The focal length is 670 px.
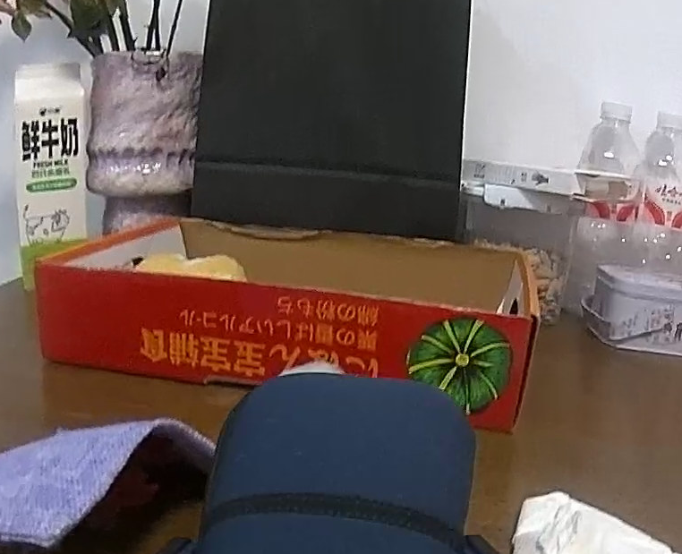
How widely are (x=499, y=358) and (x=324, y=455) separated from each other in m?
0.237

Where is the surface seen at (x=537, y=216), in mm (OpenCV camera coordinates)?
(177, -59, 586)

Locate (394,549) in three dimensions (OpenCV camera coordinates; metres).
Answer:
(0.010, 0.051, 0.117)

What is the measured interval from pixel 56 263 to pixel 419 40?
0.356 m

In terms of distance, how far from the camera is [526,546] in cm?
24.3

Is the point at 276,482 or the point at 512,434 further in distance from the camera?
the point at 512,434

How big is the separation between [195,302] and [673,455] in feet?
0.990

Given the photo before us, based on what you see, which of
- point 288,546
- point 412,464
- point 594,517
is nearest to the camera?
point 288,546

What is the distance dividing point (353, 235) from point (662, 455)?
1.099 feet

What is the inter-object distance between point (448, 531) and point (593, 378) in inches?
15.18

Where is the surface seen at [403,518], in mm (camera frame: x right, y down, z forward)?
(12, 47, 125)

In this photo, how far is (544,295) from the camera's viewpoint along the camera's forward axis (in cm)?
60.4

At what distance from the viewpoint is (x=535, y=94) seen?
2.188 feet

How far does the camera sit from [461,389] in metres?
0.368

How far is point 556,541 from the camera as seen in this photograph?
0.244m

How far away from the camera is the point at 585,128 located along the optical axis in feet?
2.176

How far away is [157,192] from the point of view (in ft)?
2.093

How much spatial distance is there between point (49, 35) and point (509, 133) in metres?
0.567

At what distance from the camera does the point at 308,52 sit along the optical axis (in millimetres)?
594

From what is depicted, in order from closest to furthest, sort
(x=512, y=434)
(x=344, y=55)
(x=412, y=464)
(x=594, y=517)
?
(x=412, y=464), (x=594, y=517), (x=512, y=434), (x=344, y=55)

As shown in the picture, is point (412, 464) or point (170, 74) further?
point (170, 74)

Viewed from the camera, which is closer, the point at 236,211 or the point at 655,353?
the point at 655,353

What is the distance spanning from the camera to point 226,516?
0.417 ft
